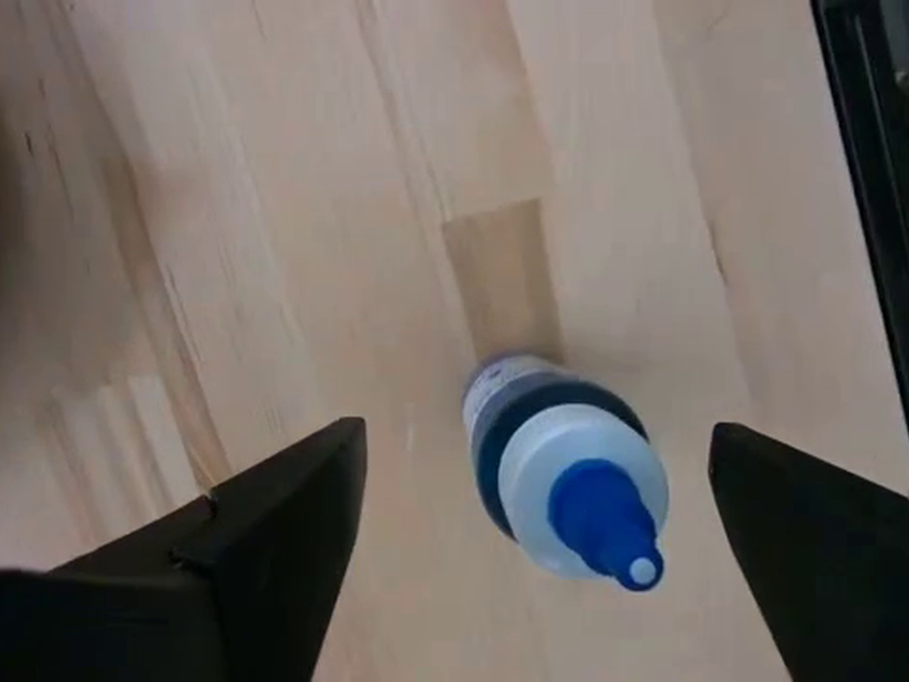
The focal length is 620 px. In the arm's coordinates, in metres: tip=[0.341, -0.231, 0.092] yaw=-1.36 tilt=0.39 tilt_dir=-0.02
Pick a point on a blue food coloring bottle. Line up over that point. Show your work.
Blue food coloring bottle: at (561, 482)
Where the gripper would land: (551, 453)
Gap right in the image ≈ 0.000 m
Gap up in the image ≈ -0.002 m
Image right, in the arm's axes = (cos(yaw), sin(yaw)) = (cos(-1.36), sin(-1.36)) = (0.209, -0.978)
Image up, in the arm's axes = (-sin(yaw), cos(yaw)) = (0.978, 0.209)
Move = gap right * image right + gap up * image up = 0.000 * (0.209, -0.978) + (-0.002) * (0.978, 0.209) = (-0.002, 0.000) m
New position = tip + move = (0.341, -0.231) + (-0.002, 0.000) = (0.339, -0.231) m
Length of the move = sqrt((-0.002)^2 + 0.000^2) = 0.002 m
Lined up before the move (within 0.02 m)? 0.002 < 0.02, so yes
